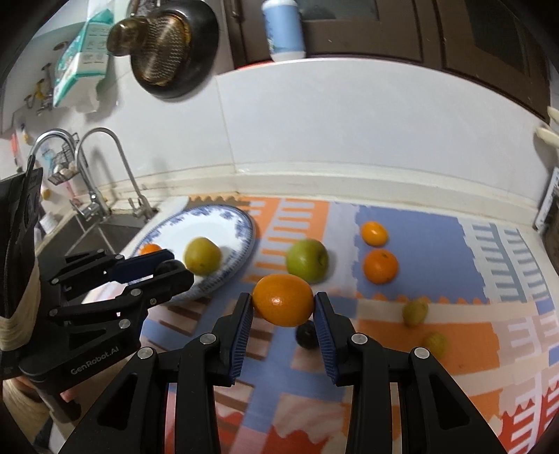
The spot at pixel (x=156, y=138) — depth?
1. 15.8 inches 2. 8.4 inches 3. 29.9 inches
1
Which of these is closer to the viewer: the spot at pixel (x=262, y=412) or the spot at pixel (x=346, y=95)?
1. the spot at pixel (x=346, y=95) 2. the spot at pixel (x=262, y=412)
2
Estimate how far from the lens the spot at pixel (x=380, y=78) is.
1. 13.5 inches 2. 9.1 inches 3. 20.2 inches 4. 30.2 inches
2
Estimate how far from the lens the spot at pixel (x=392, y=179) is.
1. 26.7 inches 2. 12.8 inches 3. 18.5 inches 4. 38.7 inches
2
Quick one: depth of the spot at pixel (x=419, y=280)?
1. 13.3 inches 2. 8.6 inches
2
How far does the spot at pixel (x=131, y=238) lie from the point of view of this shot?
1. 32.6 inches 2. 67.9 inches 3. 15.7 inches
3
What's the 3D distance the spot at pixel (x=419, y=280) to the spot at pixel (x=392, y=179)?
1. 18.5 inches 2. 7.4 inches 3. 4.7 inches 4. 11.7 inches
2
